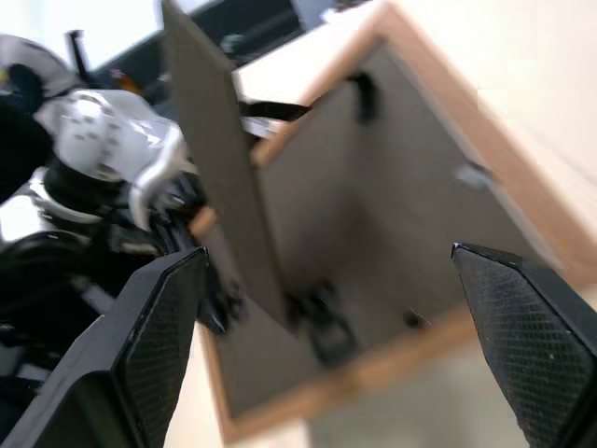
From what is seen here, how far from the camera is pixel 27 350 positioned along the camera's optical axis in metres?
0.84

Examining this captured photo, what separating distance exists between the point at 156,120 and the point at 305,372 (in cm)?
22.0

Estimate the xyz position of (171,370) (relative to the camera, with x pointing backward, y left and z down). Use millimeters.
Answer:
(-74, 25, 29)

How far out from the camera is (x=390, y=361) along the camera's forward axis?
5.54 inches

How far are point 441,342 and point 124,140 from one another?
9.89 inches

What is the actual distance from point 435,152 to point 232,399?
0.535 ft

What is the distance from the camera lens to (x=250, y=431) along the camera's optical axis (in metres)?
0.19

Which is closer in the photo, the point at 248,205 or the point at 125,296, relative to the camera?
the point at 125,296

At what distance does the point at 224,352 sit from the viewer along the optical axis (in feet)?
0.67

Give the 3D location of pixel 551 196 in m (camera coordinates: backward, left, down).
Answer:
(-0.115, -0.081, -0.009)

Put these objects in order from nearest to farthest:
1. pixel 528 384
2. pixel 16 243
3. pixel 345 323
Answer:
pixel 528 384
pixel 345 323
pixel 16 243

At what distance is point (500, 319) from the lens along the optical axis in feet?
0.26

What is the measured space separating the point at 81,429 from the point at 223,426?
0.17m

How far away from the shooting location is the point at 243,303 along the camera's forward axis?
0.644ft

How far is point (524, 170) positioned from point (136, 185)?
213 millimetres

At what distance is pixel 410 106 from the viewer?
0.501 feet

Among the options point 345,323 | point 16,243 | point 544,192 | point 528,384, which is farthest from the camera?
point 16,243

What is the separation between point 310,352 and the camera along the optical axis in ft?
0.55

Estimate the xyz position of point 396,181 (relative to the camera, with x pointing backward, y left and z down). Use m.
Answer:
(-0.153, -0.043, -0.018)

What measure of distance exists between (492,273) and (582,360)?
2.8 cm

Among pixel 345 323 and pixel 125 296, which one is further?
pixel 345 323

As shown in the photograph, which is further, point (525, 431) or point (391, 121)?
point (391, 121)

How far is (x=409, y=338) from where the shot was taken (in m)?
0.14
